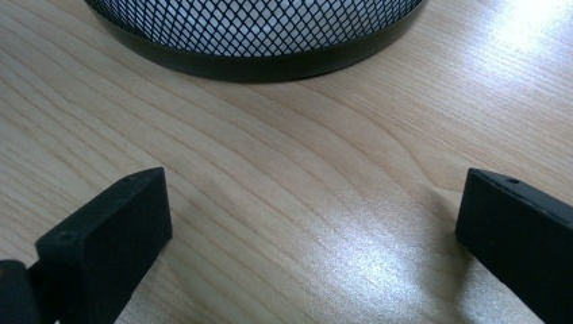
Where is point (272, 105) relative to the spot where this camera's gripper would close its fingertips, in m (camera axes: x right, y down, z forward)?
(-0.014, -0.030, 0.009)

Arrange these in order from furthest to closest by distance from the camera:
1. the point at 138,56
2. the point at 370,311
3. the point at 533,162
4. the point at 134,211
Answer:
the point at 138,56, the point at 533,162, the point at 370,311, the point at 134,211

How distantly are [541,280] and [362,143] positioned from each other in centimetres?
6.6

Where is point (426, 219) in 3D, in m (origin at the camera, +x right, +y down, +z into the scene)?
(0.048, 0.020, 0.101)

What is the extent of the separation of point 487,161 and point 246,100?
0.10 metres

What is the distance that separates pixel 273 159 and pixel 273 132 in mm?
12

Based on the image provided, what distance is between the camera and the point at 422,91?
0.12 metres

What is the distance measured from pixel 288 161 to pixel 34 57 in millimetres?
127

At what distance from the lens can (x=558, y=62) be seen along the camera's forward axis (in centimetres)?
13.1

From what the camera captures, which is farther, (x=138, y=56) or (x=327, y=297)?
(x=138, y=56)

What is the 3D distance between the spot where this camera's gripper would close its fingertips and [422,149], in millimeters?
45

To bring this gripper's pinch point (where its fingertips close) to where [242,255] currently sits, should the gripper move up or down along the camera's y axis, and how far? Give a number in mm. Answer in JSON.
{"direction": "down", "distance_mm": 24}

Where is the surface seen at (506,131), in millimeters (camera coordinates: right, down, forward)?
(87, -12, 116)

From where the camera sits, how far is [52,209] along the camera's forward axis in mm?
102

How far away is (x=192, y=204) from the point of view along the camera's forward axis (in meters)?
0.10

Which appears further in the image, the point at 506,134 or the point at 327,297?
the point at 506,134

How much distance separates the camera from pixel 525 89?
0.409ft

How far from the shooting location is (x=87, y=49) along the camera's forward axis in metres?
0.14

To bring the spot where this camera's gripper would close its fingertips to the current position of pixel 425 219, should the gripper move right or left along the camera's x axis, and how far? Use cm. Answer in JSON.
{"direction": "right", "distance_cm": 3.9}

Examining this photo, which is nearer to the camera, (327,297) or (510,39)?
(327,297)

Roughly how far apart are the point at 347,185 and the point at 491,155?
2.25 inches

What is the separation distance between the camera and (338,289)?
3.59 inches

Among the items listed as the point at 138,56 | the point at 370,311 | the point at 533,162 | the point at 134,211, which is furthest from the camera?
the point at 138,56

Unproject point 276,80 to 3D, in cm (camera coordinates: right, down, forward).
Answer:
(-0.4, -3.4, 12.4)

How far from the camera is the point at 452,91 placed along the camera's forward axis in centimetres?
12.5

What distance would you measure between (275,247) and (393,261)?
39 millimetres

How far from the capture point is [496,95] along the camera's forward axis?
0.12m
